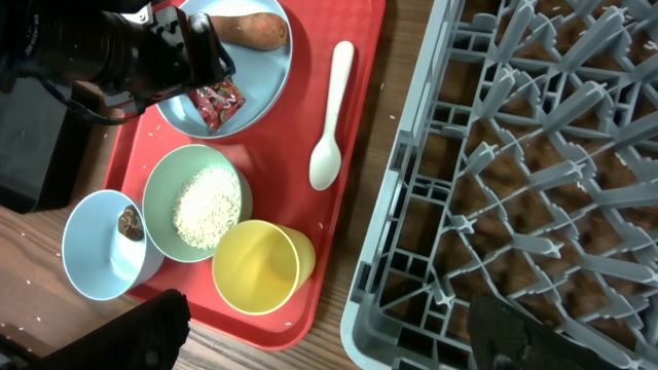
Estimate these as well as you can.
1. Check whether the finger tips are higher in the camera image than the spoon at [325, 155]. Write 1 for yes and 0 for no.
0
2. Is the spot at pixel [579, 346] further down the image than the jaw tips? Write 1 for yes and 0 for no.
1
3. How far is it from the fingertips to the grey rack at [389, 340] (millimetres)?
195 millimetres
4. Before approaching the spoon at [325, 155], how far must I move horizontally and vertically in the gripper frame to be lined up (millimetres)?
2 millimetres left, 44 millimetres down
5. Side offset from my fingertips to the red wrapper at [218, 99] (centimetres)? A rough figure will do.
12 centimetres left
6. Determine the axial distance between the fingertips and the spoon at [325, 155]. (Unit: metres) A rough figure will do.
0.25 metres
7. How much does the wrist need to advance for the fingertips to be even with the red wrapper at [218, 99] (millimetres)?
307 millimetres
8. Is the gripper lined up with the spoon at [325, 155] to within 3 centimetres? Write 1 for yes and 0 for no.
0
